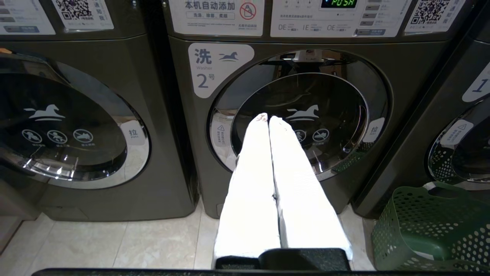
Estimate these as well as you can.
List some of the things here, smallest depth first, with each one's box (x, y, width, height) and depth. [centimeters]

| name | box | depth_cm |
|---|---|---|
| dark gray washing machine | [163, 0, 310, 218] | 63.3 |
| dark gray washing machine | [0, 0, 198, 221] | 75.7 |
| dark gray washing machine | [353, 3, 137, 215] | 77.7 |
| green plastic basket | [371, 182, 119, 90] | 109.9 |

